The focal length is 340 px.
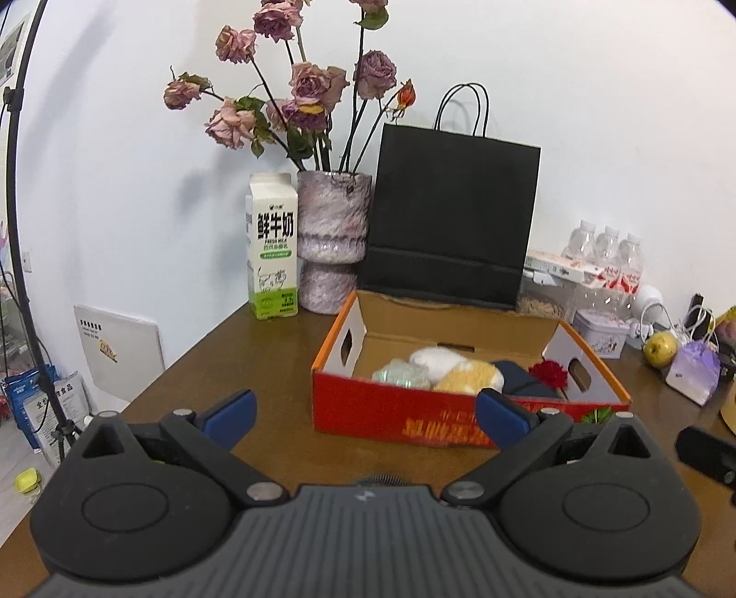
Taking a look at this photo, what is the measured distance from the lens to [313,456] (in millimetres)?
295

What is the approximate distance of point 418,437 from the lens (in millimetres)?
311

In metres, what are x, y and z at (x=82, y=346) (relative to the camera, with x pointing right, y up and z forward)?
(-1.027, -0.145, 0.916)

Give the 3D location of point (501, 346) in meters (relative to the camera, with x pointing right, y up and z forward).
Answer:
(0.212, -0.063, 0.509)

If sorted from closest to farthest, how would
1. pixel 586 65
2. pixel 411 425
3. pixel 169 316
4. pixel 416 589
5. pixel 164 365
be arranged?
pixel 416 589 < pixel 411 425 < pixel 586 65 < pixel 169 316 < pixel 164 365

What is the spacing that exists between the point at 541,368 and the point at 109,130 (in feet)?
3.648

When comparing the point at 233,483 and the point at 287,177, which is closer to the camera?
the point at 233,483

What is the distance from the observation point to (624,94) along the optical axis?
18.09 inches

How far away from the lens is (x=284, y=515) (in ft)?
0.170

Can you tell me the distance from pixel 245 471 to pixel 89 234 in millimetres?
1087

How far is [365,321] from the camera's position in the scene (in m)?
0.525

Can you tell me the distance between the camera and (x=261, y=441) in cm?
30.3

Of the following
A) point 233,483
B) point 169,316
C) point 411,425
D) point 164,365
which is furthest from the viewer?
point 164,365

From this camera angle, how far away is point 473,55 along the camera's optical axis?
1.644 feet

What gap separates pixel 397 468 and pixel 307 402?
0.132 meters

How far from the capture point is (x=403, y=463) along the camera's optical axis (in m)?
0.295

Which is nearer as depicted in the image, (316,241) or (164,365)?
(316,241)

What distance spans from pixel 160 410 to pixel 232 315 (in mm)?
266

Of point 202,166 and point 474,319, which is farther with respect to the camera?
point 202,166

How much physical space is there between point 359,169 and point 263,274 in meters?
0.276

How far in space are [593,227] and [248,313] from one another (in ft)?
2.180

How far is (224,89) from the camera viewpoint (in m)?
0.585

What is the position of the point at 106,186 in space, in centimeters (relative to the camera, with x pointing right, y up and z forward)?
(-71.5, 32.9, 70.0)
